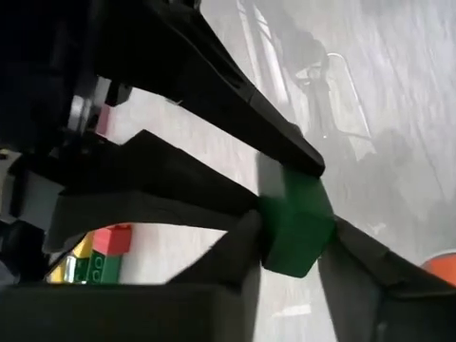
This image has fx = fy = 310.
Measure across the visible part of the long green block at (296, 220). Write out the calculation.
Physical size ≈ 3.3 cm
Edge pixels: (295, 171), (299, 277)
Size in the image = √((299 − 295)² + (277 − 171)²) = 106 px
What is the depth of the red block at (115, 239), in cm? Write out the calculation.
Physical size ≈ 4.2 cm
Edge pixels: (93, 239), (130, 239)
Size in the image = 130 − 93 = 37 px
Depth = focal length × physical size ÷ size in the image = 310 × 4.2 ÷ 37 = 35.2 cm
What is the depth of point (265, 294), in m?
0.274
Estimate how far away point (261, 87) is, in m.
0.306
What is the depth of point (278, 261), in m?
0.093
